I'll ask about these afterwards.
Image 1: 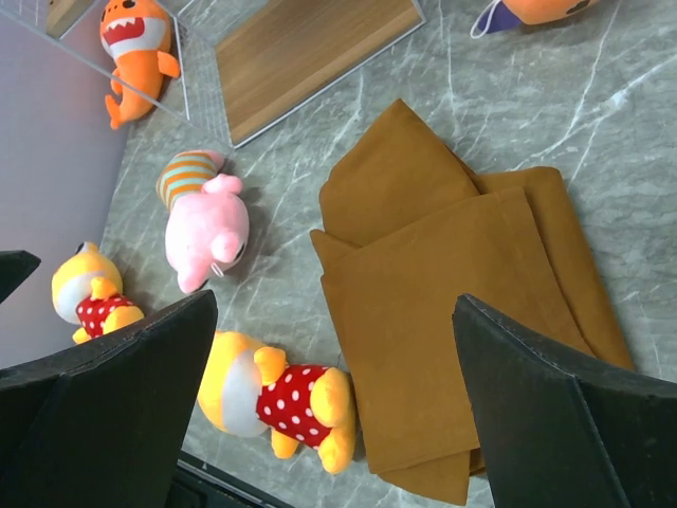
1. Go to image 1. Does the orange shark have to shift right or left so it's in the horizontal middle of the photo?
Right.
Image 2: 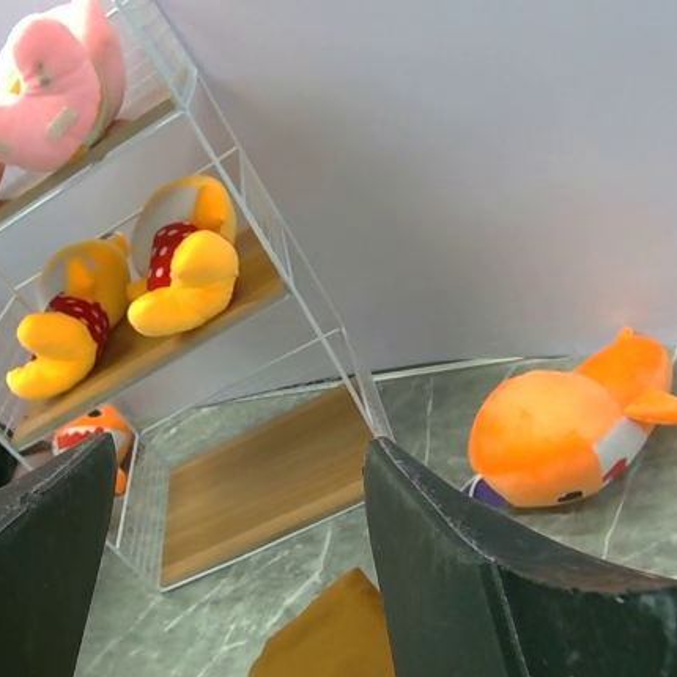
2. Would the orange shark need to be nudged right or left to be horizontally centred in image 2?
Left.
